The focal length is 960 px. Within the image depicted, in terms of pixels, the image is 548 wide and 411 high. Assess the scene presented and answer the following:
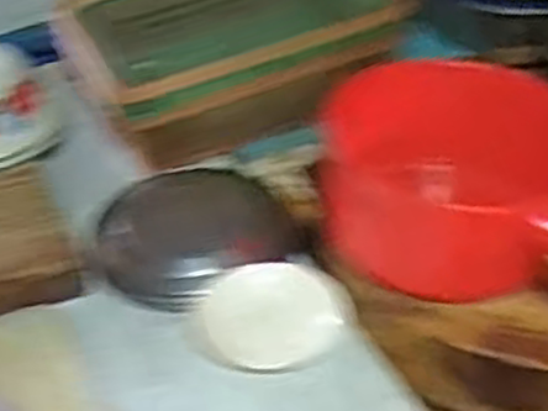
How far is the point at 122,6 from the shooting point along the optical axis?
1099mm

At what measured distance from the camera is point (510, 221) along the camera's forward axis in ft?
2.150

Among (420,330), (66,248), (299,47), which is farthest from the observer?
(299,47)

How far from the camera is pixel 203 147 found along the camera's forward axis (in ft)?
3.030

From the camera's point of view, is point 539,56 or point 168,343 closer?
point 168,343

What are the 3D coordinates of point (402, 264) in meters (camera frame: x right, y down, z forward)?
(0.093, 0.043, 0.704)

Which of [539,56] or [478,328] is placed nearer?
[478,328]

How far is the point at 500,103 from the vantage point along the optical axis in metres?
0.800

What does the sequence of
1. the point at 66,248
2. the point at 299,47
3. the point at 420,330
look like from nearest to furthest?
the point at 420,330 < the point at 66,248 < the point at 299,47

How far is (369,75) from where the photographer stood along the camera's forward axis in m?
0.792

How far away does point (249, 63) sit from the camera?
0.881 metres

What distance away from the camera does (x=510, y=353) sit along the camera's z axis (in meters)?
0.693

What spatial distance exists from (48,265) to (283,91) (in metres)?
0.266

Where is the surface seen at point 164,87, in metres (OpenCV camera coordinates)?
(-0.098, -0.106, 0.863)

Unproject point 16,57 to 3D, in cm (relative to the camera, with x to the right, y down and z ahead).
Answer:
(-25.5, -14.7, 94.7)

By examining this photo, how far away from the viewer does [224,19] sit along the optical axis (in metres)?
1.068

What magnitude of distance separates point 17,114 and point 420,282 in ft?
1.358

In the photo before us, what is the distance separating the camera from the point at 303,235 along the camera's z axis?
0.874m

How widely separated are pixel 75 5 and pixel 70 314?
423mm

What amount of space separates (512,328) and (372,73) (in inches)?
9.08

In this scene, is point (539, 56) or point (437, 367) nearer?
point (437, 367)

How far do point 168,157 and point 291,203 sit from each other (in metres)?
0.137

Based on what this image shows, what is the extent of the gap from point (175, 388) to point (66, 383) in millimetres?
90
